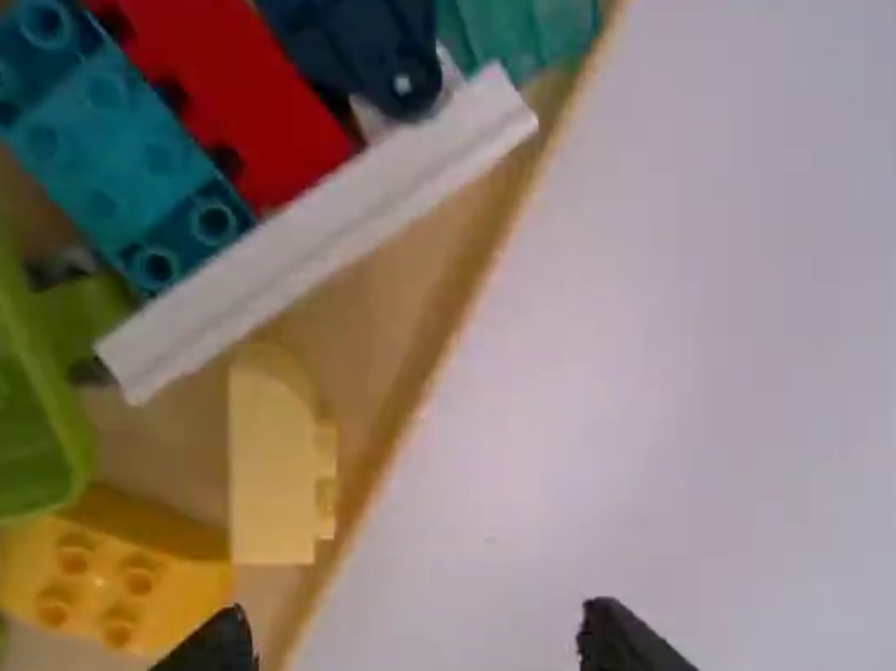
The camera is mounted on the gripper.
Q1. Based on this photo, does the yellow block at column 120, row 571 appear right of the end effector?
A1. no

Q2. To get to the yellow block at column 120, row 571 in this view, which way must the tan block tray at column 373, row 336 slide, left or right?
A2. left

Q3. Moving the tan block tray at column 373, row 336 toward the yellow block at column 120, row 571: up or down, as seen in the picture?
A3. down

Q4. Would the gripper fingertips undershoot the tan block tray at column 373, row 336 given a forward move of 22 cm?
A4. no

